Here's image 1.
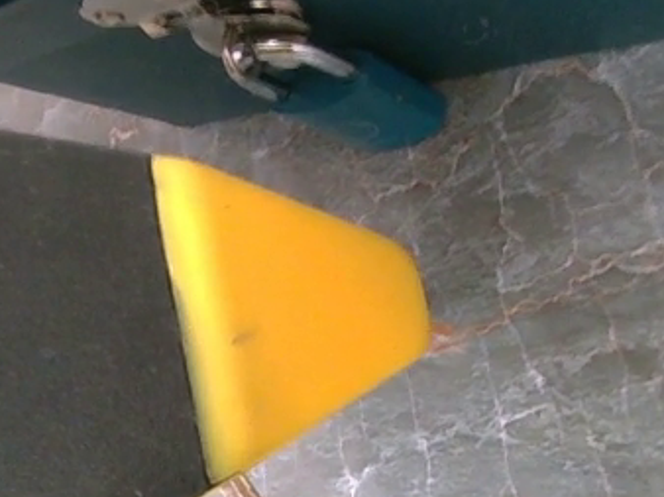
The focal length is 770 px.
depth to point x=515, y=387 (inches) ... 5.5
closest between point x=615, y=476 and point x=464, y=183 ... point x=615, y=476
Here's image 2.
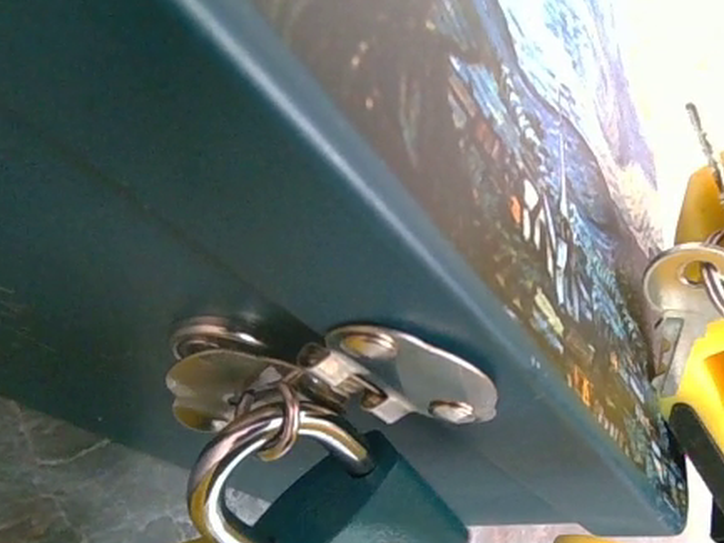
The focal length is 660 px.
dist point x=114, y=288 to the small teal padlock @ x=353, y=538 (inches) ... 1.6
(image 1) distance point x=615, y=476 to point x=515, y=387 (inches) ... 0.9
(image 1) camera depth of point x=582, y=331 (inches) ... 5.2
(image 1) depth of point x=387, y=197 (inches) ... 6.4
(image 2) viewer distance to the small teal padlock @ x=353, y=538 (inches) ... 3.0
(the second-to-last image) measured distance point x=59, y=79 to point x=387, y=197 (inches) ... 3.0
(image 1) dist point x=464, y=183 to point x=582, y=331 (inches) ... 1.5
